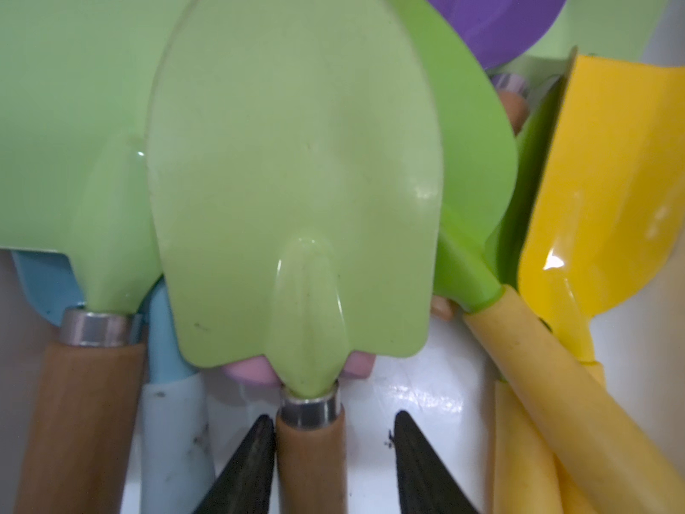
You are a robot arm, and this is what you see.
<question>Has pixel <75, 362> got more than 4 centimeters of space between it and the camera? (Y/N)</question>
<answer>Y</answer>
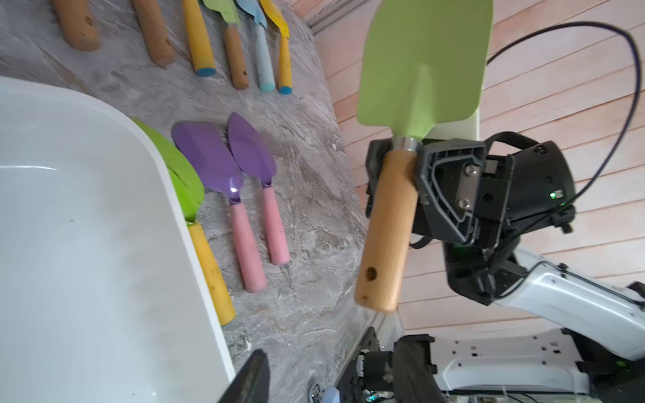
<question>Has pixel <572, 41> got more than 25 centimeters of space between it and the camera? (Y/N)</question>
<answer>Y</answer>
